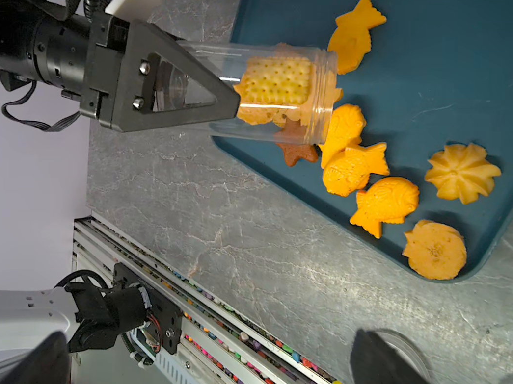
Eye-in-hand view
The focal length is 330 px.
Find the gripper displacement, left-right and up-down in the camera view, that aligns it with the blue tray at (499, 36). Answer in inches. 8.1 inches to the right and 2.4 inches up
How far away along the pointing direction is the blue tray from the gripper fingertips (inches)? 7.5 inches
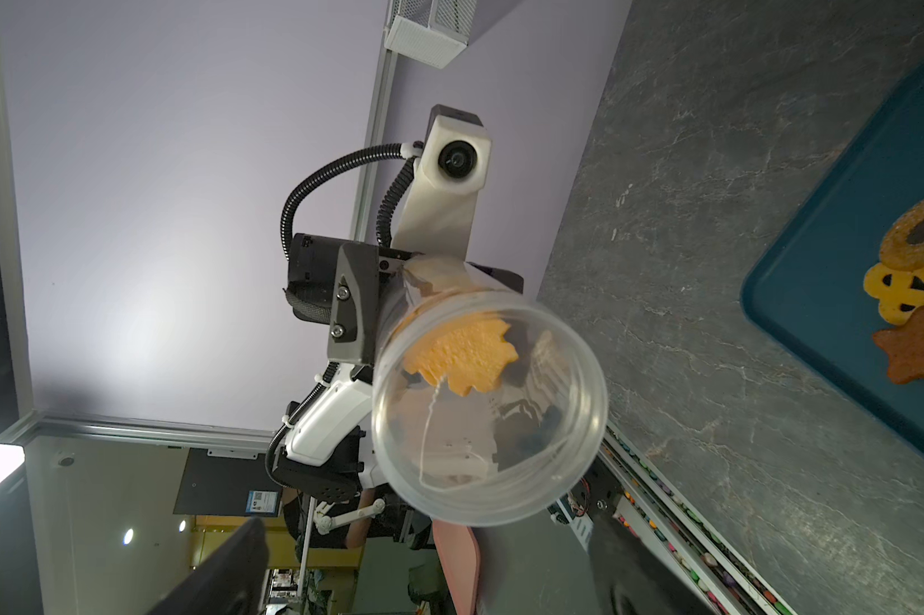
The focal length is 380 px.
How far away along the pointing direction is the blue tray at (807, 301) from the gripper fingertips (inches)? 9.6 inches
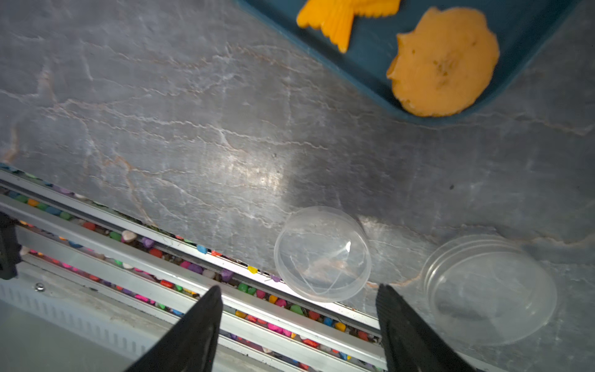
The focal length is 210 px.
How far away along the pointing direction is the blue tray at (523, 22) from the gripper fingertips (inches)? 2.0 inches
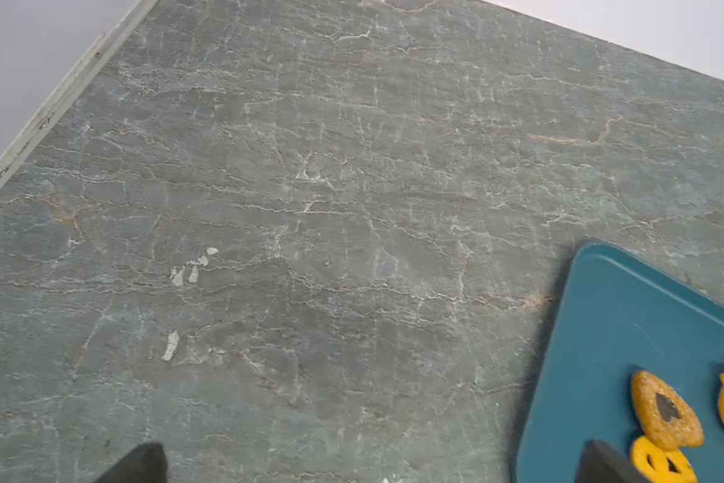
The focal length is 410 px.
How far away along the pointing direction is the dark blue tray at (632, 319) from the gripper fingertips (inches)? 7.9 inches
